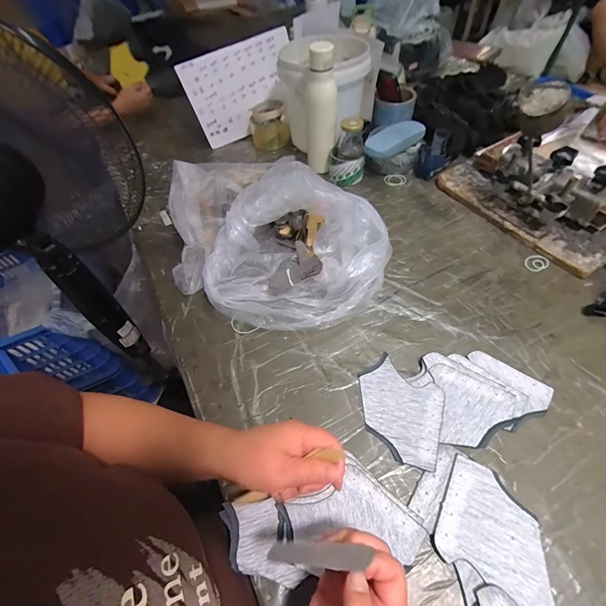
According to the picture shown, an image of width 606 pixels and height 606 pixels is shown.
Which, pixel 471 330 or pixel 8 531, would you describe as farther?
pixel 471 330

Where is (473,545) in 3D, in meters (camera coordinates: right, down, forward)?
(0.178, 0.253, 0.315)

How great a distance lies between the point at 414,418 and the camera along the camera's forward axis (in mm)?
391

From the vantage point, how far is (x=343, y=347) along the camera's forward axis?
18.42 inches

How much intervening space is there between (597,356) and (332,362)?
0.37m

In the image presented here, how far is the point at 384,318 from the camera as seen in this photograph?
49.4 cm

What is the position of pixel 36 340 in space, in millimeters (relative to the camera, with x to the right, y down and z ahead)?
(-675, 96, 765)

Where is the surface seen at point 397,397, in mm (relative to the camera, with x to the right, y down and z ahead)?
(128, 128, 410)

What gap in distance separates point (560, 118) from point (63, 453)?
0.64 m

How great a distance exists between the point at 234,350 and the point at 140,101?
0.93 m

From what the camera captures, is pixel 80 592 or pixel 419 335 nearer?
pixel 80 592

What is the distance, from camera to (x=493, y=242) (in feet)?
1.88

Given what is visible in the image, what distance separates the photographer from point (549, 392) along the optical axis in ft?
1.31

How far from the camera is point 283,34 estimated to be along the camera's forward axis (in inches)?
32.07

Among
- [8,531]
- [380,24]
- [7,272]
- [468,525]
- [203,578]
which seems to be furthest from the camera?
[7,272]

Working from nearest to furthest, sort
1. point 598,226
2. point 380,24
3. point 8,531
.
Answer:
point 8,531, point 598,226, point 380,24

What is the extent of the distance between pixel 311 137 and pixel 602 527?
2.648 feet

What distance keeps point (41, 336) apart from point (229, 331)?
0.60 metres

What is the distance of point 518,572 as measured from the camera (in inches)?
11.80

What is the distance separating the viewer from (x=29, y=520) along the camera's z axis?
0.604ft

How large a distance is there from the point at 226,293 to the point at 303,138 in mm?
481

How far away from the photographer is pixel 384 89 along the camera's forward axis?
0.70m

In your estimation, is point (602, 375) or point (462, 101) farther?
point (462, 101)
